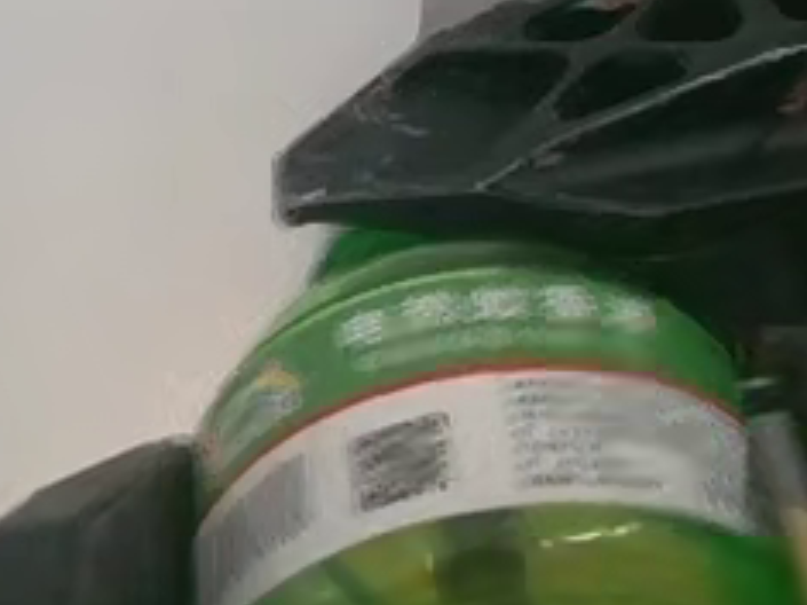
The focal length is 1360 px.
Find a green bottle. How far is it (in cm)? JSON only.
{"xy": [499, 592], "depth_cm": 8.5}
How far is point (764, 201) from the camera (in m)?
0.101
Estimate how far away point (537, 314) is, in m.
0.093
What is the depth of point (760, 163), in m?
0.101
